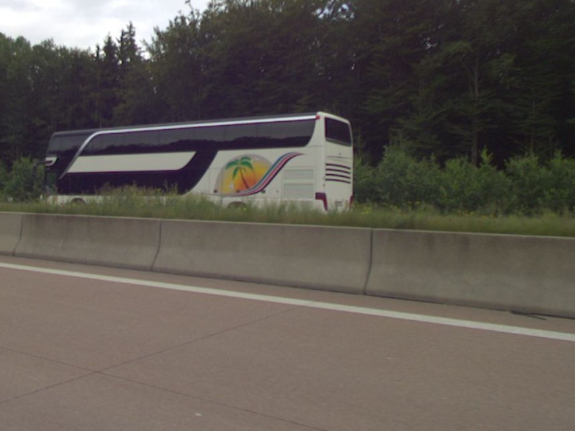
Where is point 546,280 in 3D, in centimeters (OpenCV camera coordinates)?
(269, 65, 797)

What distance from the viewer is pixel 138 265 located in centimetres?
1058

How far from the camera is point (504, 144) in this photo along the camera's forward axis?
75.2 meters

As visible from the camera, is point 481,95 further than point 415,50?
No

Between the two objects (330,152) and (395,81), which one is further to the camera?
(395,81)

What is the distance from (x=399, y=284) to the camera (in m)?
8.58

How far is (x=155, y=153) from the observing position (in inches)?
1011

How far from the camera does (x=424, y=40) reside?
227ft

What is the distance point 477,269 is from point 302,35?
2558 inches

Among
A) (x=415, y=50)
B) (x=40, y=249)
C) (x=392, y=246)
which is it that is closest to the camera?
(x=392, y=246)

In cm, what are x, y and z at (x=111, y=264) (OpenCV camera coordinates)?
(-288, 81, 1084)

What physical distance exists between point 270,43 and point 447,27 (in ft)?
58.8

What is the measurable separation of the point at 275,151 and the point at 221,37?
185 feet

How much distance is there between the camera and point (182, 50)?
77.5 meters

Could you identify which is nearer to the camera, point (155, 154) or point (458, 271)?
point (458, 271)

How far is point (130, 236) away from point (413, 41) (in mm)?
60395

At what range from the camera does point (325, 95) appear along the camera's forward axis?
240ft

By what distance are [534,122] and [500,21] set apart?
909 cm

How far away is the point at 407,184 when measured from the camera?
891 inches

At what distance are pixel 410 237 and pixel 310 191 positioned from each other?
44.9ft

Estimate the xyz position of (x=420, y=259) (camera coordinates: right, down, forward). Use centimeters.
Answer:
(155, 50, 866)

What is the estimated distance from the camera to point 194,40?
254 ft

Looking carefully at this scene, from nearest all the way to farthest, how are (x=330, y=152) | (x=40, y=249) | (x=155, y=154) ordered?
(x=40, y=249) → (x=330, y=152) → (x=155, y=154)
